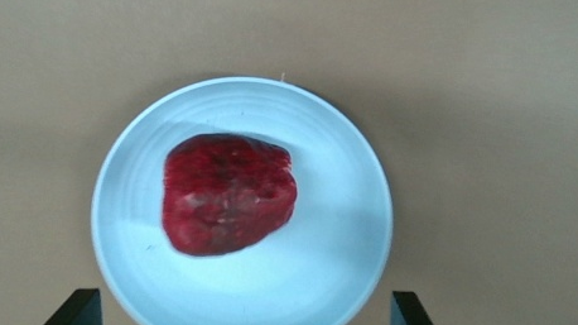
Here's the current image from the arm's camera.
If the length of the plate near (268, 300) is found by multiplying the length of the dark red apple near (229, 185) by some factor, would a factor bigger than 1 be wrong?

No

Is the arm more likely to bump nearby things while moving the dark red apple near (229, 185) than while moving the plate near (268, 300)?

No

